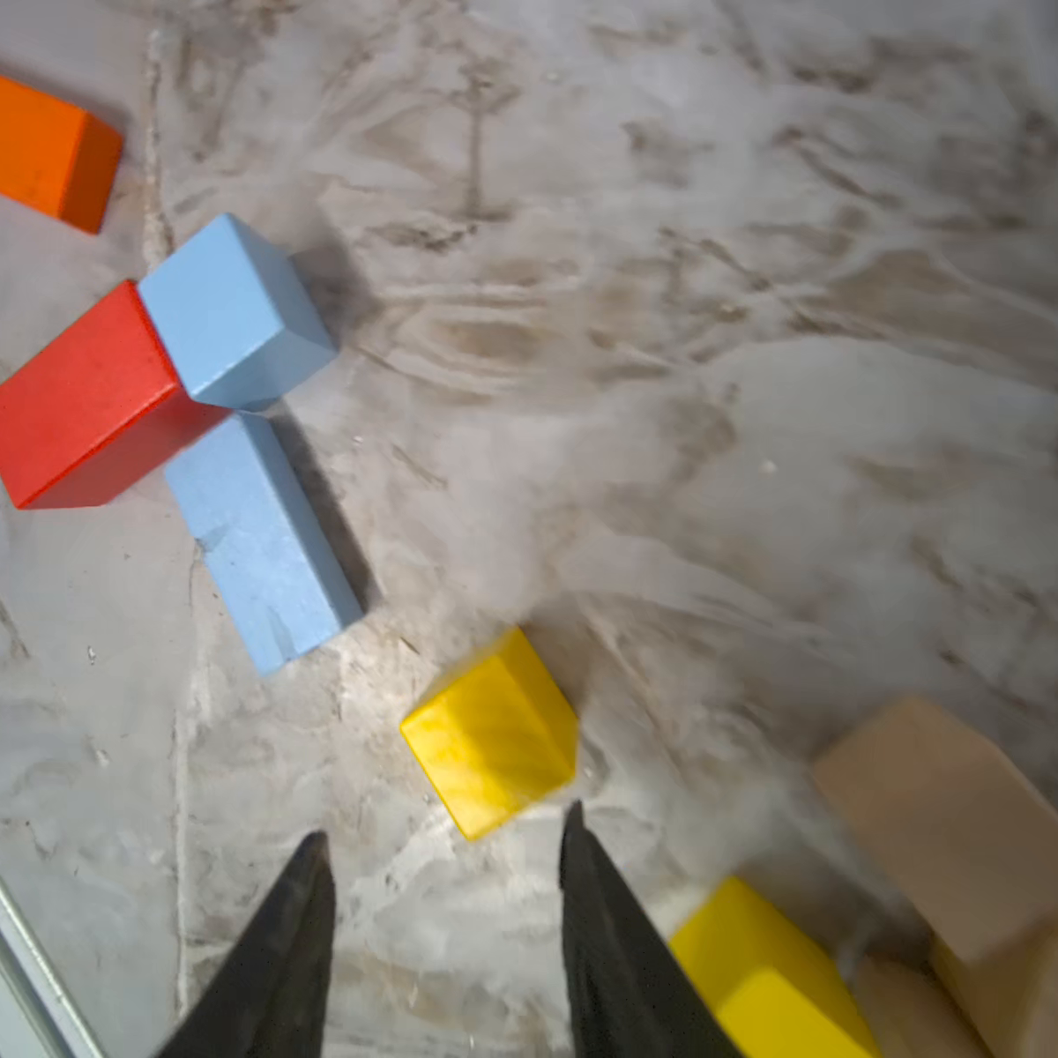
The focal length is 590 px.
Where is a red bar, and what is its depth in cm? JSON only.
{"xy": [89, 398], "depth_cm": 14.9}
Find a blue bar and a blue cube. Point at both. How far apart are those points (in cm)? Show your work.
Blue bar: at (274, 588), depth ≈ 15.5 cm
Blue cube: at (234, 310), depth ≈ 13.7 cm
Offset in the image plane ≈ 6.2 cm
Depth offset = 15.5 − 13.7 = 1.8 cm
Straight-line distance = √(offset in the image plane² + depth offset²) = √(6.2² + 1.8²) = 6.5 cm
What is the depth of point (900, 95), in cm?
12.9
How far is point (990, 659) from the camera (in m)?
0.131
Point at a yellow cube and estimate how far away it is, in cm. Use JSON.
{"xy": [490, 733], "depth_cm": 12.9}
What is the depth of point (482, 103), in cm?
15.0
